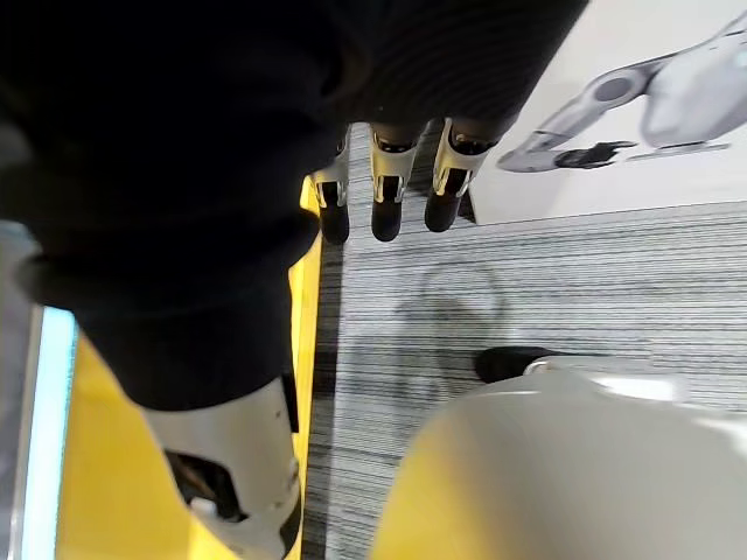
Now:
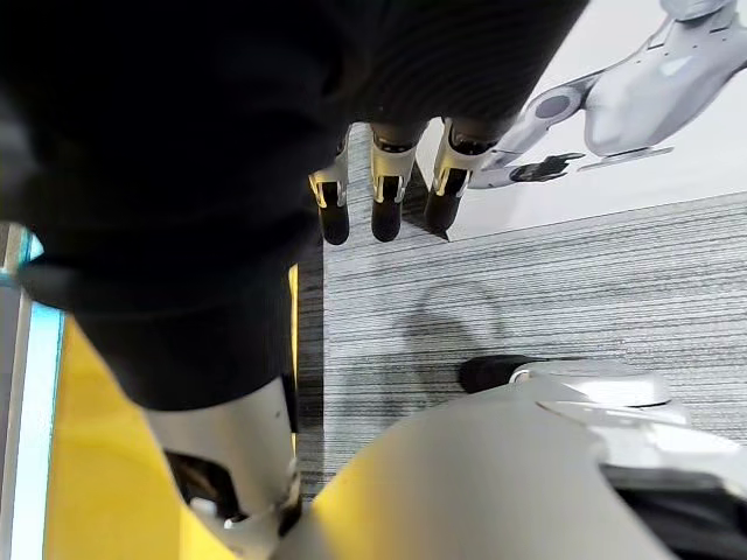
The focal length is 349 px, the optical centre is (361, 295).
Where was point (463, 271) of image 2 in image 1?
[491, 257]
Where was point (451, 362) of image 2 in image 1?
[468, 349]
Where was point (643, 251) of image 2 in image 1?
[681, 250]
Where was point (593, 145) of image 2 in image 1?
[647, 134]
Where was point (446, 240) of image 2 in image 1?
[474, 224]
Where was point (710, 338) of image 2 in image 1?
[741, 346]
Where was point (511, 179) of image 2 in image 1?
[555, 163]
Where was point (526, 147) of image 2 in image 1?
[578, 131]
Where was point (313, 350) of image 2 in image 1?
[328, 327]
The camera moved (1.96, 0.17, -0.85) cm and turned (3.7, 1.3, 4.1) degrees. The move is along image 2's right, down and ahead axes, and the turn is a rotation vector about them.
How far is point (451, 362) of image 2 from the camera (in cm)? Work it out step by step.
In image 1: (468, 349)
Lens distortion: small
With the camera's turn undone = (468, 349) rotated by (-3.7, -1.3, -4.1) degrees = (465, 364)
Shift in x = 465 - 451 = 14 px
Pixels from centre = 465 - 361 = 104 px
Depth = (focal length * move right - pixels from centre * move ahead) / shift = (349 * 1.96 - 104 * (-0.85)) / 14 = (684.04 - (-88.4)) / 14 = 772.44 / 14 = 55.2 cm
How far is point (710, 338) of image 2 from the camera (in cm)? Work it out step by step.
In image 1: (741, 346)
Lens distortion: too large to triangulate
Depth ~ 42.4 cm
